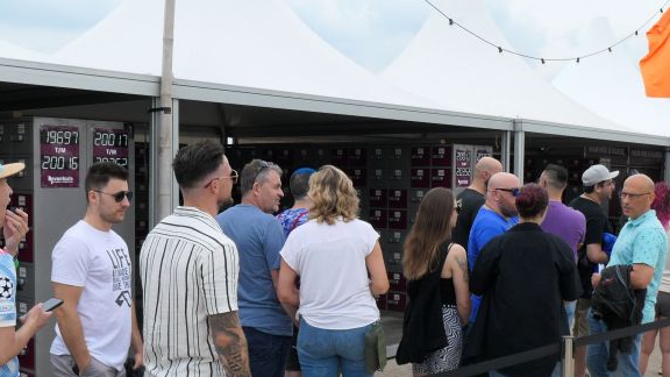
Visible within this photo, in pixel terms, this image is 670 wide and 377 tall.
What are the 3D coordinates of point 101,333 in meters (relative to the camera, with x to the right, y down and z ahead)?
(-1.07, 0.66, 3.63)

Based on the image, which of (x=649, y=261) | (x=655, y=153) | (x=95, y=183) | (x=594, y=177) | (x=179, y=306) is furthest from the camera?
(x=655, y=153)

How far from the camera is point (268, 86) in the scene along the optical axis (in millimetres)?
6764

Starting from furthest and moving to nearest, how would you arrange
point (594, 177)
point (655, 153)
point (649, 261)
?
point (655, 153) > point (594, 177) > point (649, 261)

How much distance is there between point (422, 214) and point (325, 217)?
2.44 feet

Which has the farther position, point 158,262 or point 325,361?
point 325,361

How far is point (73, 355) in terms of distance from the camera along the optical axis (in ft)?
11.4

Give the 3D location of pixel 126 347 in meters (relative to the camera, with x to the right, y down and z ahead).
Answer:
(-0.99, 0.75, 3.74)

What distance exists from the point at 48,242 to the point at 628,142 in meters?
8.46

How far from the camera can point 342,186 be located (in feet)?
12.5

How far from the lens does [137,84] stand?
542 centimetres

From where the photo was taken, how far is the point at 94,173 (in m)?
3.65

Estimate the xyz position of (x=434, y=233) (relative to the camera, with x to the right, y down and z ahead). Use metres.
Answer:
(0.54, 0.24, 4.32)

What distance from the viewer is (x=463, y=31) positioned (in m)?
15.5

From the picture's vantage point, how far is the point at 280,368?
4143 millimetres

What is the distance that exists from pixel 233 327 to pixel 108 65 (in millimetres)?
4289

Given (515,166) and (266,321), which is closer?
(266,321)

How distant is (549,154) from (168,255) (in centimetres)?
1201

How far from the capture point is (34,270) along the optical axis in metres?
5.40

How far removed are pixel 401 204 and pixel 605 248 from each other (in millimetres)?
3328

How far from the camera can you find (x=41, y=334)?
5.37 m

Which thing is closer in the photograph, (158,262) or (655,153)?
(158,262)

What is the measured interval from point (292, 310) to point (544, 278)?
53.3 inches
